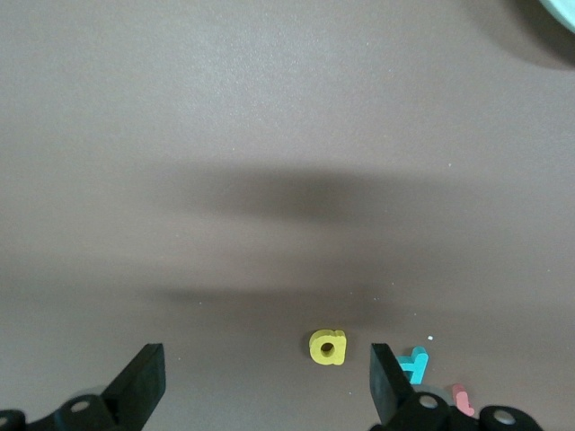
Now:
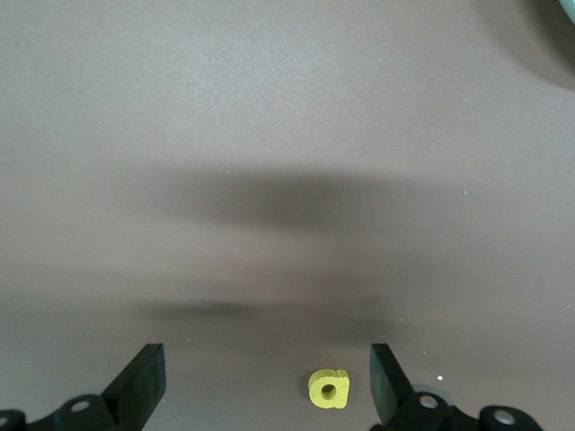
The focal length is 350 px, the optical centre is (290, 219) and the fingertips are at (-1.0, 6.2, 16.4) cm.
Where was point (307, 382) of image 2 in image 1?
[308, 342]
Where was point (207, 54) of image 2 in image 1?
[213, 42]
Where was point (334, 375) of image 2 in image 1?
[332, 334]
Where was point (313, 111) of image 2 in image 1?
[309, 94]
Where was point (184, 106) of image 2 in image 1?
[193, 90]
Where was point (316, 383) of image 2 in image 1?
[316, 342]
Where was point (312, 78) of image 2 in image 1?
[307, 62]
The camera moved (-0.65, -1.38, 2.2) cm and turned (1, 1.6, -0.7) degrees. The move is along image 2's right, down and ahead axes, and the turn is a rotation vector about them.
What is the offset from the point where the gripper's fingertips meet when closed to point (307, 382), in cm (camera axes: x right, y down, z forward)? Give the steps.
Match in image 1: (308, 342)
Lens distortion: small
With the camera's turn undone = (308, 342) rotated by (-1, -1.6, 0.7) degrees = (297, 349)
Parallax in y = 349 − 382 = -33 px
Pixels from centre = 349 − 219 = 130 px
Depth = (focal length × move down − pixels from centre × move ahead) ÷ parallax = (350 × (-1.38) − 130 × 2.2) ÷ (-33) = (-483 − 286) ÷ (-33) = -769 ÷ (-33) = 23.3 cm
Right of the camera ≈ 1.2 cm
Down from the camera ≈ 11.0 cm
From the fingertips = (right, down, depth) − fingertips = (1.2, 11.0, 23.3) − (-1.0, 6.2, 16.4) = (2.2, 4.8, 6.9) cm
Is that point where the fingertips would close? no
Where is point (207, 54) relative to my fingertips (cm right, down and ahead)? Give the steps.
Match in image 1: (213, 42)
Lens distortion: small
With the camera's turn undone = (213, 42) rotated by (-1, -1.6, 0.7) degrees = (206, 48)
Parallax in y = 48 − 54 = -6 px, too small to triangulate
Depth by eye ≈ 17.9 cm
Right of the camera = (x − centre x) × depth ÷ focal length = (207 − 290) × 17.9 ÷ 350 = -4.2 cm
Down from the camera = (y − centre y) × depth ÷ focal length = (54 − 219) × 17.9 ÷ 350 = -8.4 cm
From the fingertips = (right, down, depth) − fingertips = (-4.2, -8.4, 17.9) − (-1.0, 6.2, 16.4) = (-3.2, -14.6, 1.5) cm
Is that point where the fingertips would close? no
